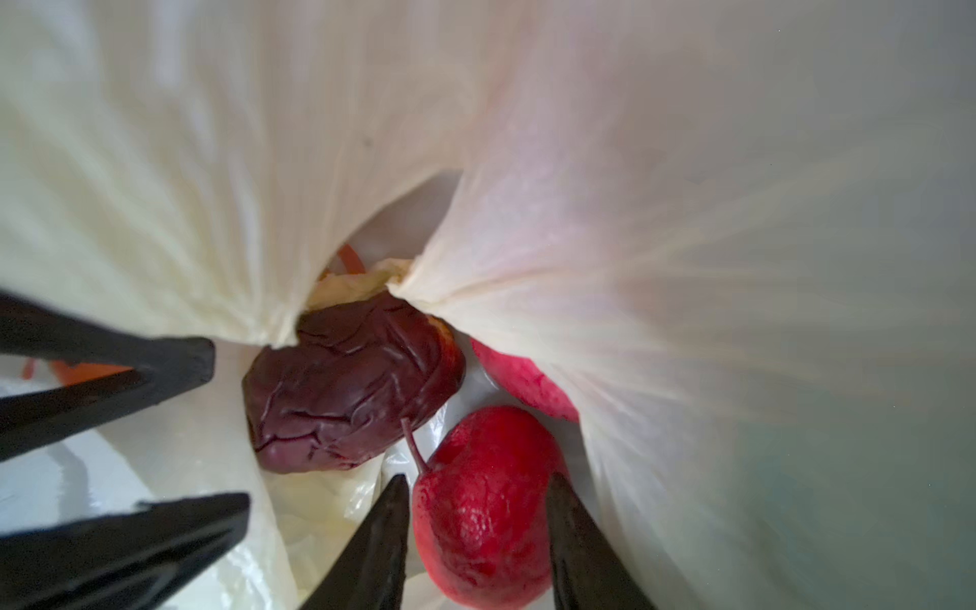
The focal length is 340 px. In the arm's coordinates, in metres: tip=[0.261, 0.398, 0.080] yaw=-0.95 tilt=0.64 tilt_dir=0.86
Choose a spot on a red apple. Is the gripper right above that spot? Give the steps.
Red apple: at (486, 517)
Going straight down, the gripper lands at: (492, 470)
Gap right in the picture ≈ -0.001 m
Gap up in the picture ≈ -0.013 m
Picture right, in the arm's axes = (cos(yaw), sin(yaw)) = (cos(-0.95), sin(-0.95)) = (0.582, -0.813)
Picture up, in the arm's axes = (-sin(yaw), cos(yaw)) = (0.813, 0.582)
Move = gap right × picture right + gap up × picture up = -0.001 × (0.582, -0.813) + (-0.013) × (0.813, 0.582) = (-0.011, -0.007) m
Goal = tip + move = (0.261, 0.398) + (-0.011, -0.007) = (0.250, 0.391) m
Distance to move = √((-0.011)² + (-0.007)²) = 0.013 m
Lined up (within 0.02 m)? 0.013 < 0.02, so yes
